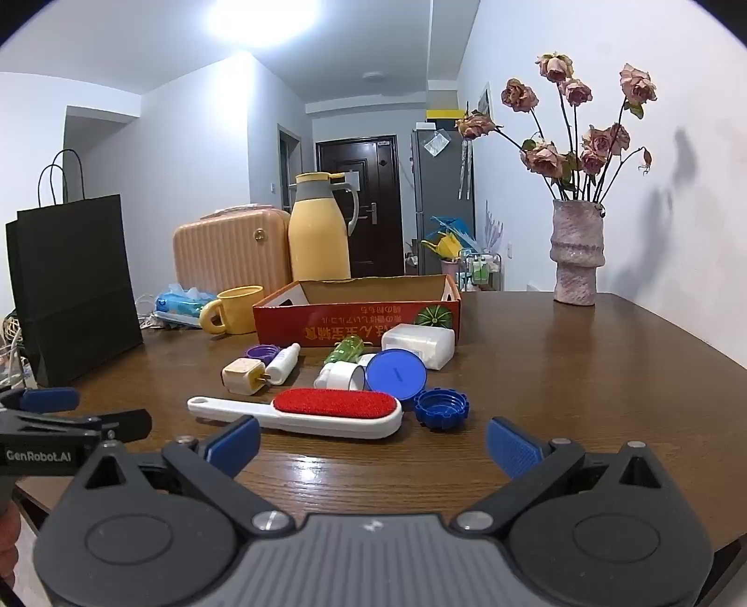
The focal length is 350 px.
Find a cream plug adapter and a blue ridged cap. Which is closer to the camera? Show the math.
Cream plug adapter: at (243, 376), depth ≈ 39.8 cm
Blue ridged cap: at (441, 407), depth ≈ 34.0 cm
Comparison: 34.0 < 39.8
Closer to the camera: blue ridged cap
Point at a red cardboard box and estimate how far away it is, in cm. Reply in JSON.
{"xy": [357, 322], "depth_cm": 52.4}
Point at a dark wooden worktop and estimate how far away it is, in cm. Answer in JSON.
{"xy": [584, 383], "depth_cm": 37.4}
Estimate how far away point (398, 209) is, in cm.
458.7
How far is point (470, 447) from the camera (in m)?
0.294
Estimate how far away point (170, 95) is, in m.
2.414
